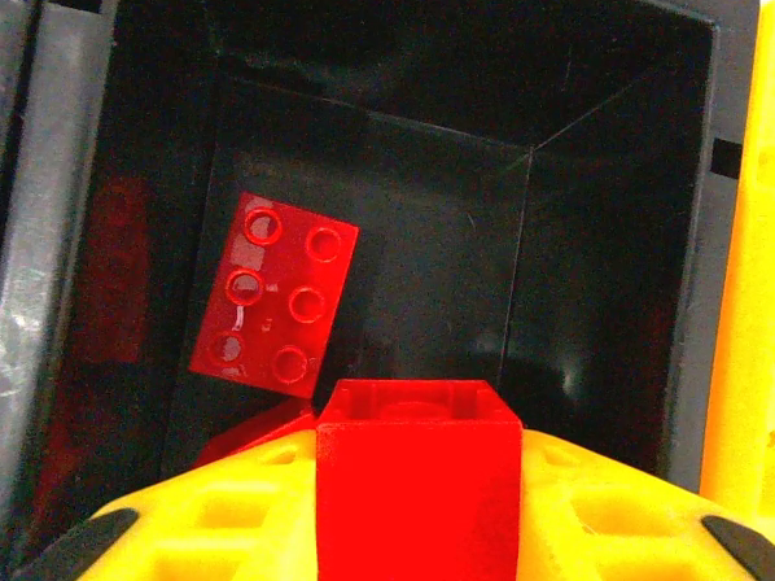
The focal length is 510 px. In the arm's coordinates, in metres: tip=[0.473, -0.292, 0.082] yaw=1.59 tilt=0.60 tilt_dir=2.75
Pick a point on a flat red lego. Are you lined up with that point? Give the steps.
Flat red lego: at (275, 308)
Going straight down, the gripper lands at: (418, 460)
Offset right in the image: about -0.026 m
Offset up in the image: about 0.029 m
Image right, in the arm's axes = (cos(yaw), sin(yaw)) = (cos(1.59), sin(1.59)) = (-0.019, 1.000)
Image up, in the arm's axes = (-sin(yaw), cos(yaw)) = (-1.000, -0.019)
Move = offset right * image right + offset up * image up = -0.026 * (-0.019, 1.000) + 0.029 * (-1.000, -0.019) = (-0.029, -0.027) m
Goal = tip + move = (0.473, -0.292) + (-0.029, -0.027) = (0.444, -0.319) m
Length of the move = sqrt((-0.029)^2 + (-0.027)^2) = 0.040 m
Lined up (within 0.02 m)? 0.040 >= 0.02, so no
